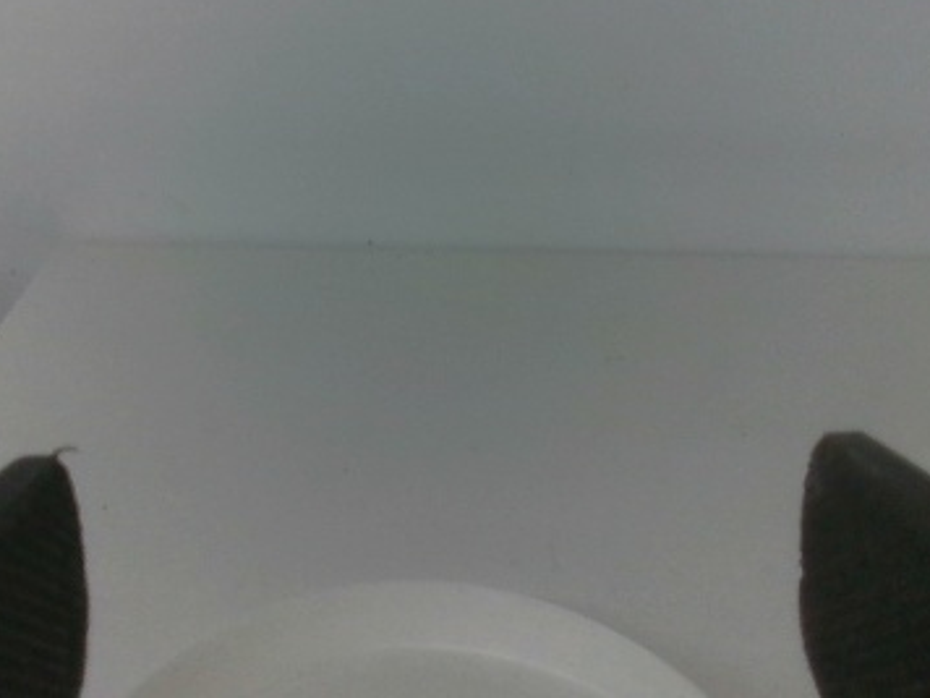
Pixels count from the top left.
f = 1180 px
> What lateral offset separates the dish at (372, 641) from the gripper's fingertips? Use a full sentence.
For the fingers to line up with the dish at (372, 641), the hand should shift 1.4 cm left.
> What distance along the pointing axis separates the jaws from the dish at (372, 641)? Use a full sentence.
Ignoring sideways offset, the dish at (372, 641) is ahead of the fingertips along the gripper's pointing direction by 20.1 cm.
